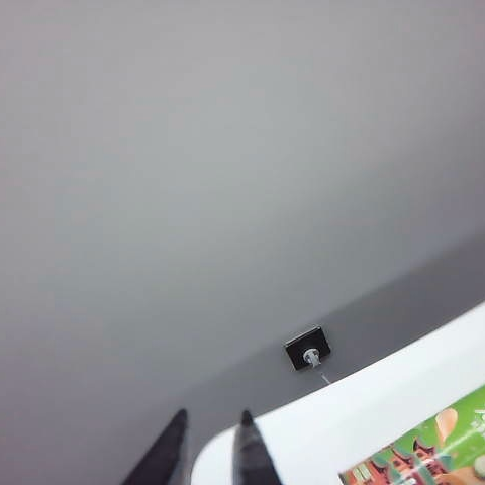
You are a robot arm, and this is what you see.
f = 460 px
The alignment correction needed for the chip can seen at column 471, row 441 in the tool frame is 17 centimetres to the right and 23 centimetres down.
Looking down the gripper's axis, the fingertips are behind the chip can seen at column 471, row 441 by 18 centimetres.
